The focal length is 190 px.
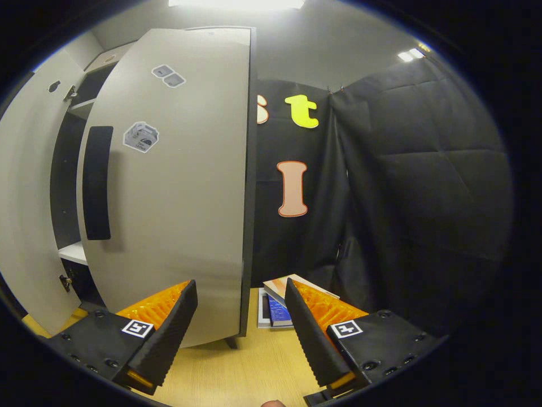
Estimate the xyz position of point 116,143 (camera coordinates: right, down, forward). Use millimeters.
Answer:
(-191, -91, 154)

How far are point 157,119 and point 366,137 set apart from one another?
908mm

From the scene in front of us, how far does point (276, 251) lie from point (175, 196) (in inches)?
29.43

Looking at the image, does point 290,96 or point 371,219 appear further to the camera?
point 290,96

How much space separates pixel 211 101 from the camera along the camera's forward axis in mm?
234

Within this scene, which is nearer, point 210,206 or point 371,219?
point 210,206

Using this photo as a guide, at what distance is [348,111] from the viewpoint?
34.74 inches

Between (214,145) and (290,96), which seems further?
(290,96)

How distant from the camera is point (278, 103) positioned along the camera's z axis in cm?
93.0

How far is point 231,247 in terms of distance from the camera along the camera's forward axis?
28.4 centimetres

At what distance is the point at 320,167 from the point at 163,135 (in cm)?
88.6

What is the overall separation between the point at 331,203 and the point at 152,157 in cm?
92.7

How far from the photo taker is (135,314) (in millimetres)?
64

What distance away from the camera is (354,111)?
0.83 meters

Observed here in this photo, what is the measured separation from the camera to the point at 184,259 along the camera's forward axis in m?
0.23

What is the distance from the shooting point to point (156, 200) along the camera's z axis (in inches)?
8.02

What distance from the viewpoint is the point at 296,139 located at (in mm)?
935

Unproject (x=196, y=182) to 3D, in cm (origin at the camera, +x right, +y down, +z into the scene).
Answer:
(-10.4, -3.5, 23.8)

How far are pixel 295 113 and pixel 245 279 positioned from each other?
102.1 cm

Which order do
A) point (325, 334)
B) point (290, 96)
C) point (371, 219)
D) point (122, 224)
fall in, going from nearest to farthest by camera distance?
1. point (325, 334)
2. point (122, 224)
3. point (371, 219)
4. point (290, 96)

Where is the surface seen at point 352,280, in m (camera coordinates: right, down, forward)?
(0.456, 0.456, 0.829)

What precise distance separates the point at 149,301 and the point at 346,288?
1015 mm

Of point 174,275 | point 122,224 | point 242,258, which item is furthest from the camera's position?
point 242,258
